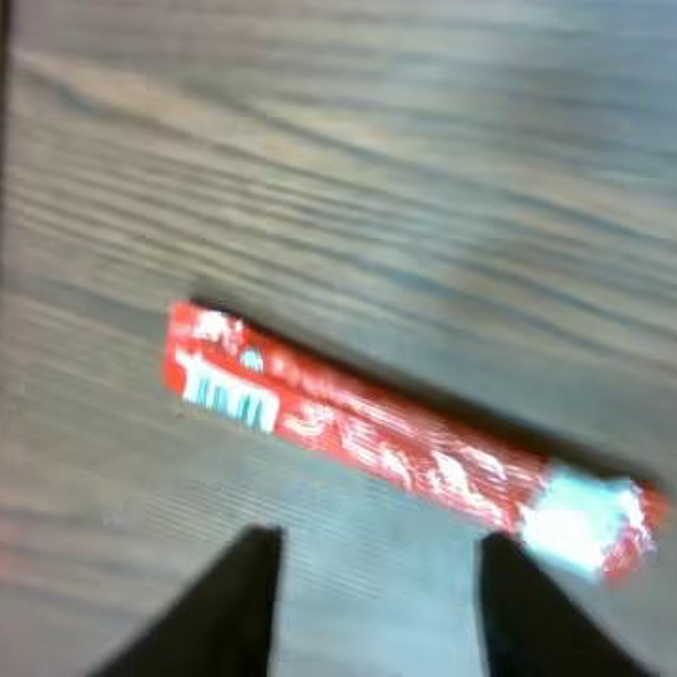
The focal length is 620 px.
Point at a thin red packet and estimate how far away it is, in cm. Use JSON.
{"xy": [583, 519], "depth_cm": 18.3}
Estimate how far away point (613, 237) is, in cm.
16.3
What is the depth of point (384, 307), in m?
0.184
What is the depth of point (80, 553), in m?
0.245
